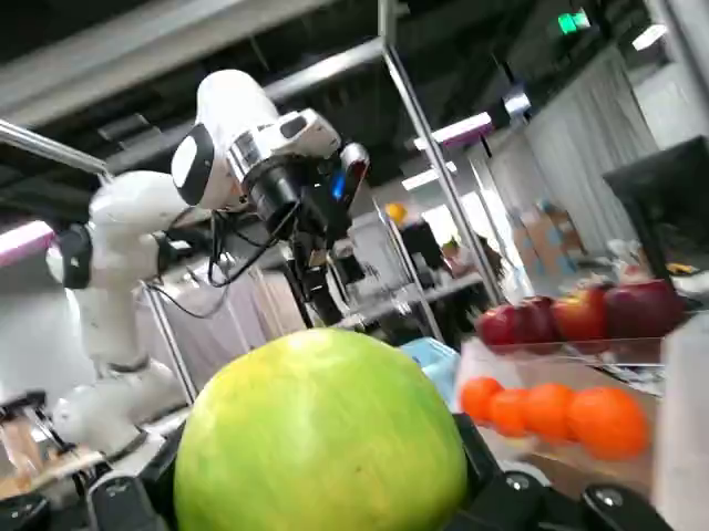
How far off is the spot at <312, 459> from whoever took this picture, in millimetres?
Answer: 95
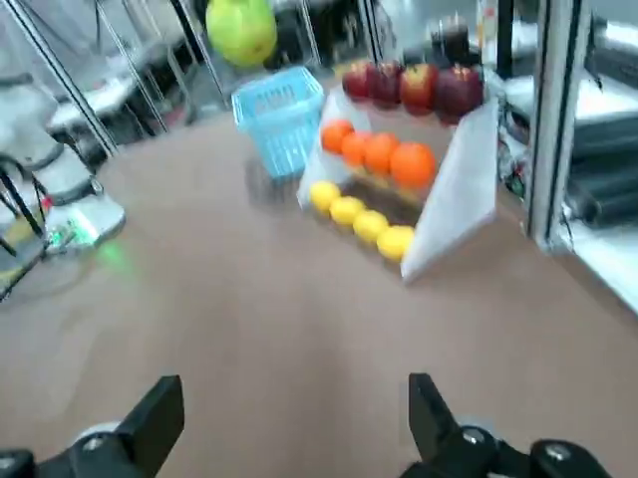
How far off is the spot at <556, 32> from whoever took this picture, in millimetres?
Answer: 409
